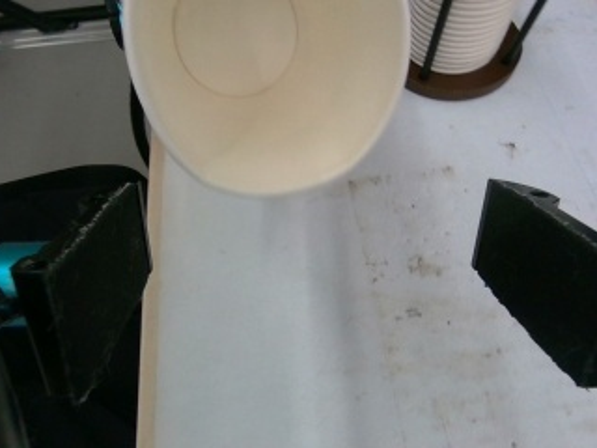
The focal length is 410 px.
| distance from camera to the point at <290, 387> | 23.5 cm |
| measured distance the point at <362, 224> to the point at <90, 154> | 113.5 cm |
| depth reading for the point at <495, 71> | 31.2 cm |
| the point at <90, 154> distance from viewpoint | 117.3 cm |
| the point at <362, 224> range from camera | 27.6 cm |
| the point at <254, 286> distance from lens | 26.3 cm |
